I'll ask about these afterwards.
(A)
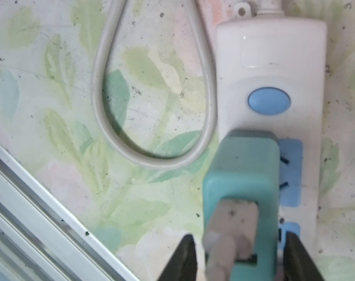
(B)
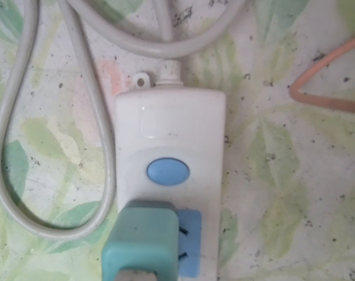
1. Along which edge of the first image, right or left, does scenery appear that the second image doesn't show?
Left
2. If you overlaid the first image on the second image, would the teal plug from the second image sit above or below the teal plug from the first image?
Below
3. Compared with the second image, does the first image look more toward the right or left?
Left
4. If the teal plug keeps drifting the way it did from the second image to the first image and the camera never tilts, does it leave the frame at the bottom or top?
Top
